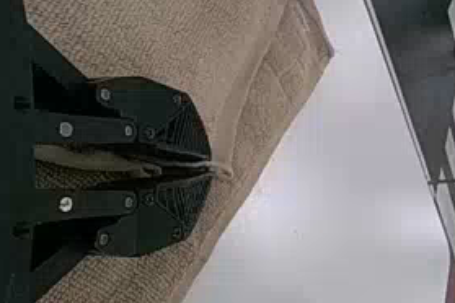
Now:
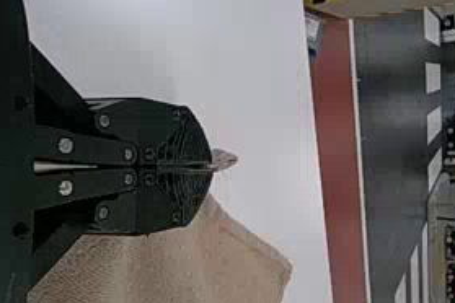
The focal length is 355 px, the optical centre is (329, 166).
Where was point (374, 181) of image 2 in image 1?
[394, 37]
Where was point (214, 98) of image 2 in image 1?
out of view
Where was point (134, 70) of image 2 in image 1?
out of view
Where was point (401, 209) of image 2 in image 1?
[431, 62]
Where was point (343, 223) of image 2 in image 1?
hidden
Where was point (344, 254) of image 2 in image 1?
hidden
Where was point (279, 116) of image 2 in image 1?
out of view
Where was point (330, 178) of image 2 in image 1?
hidden
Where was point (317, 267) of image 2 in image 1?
[359, 24]
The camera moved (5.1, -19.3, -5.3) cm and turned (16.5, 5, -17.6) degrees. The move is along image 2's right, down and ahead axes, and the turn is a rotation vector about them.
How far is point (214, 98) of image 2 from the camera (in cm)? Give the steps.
Same point in image 1: out of view, so can't triangulate
Depth by eye ≈ 35.3 cm
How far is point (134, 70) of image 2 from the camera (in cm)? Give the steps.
Same point in image 1: out of view, so can't triangulate
Depth by eye ≈ 27.7 cm
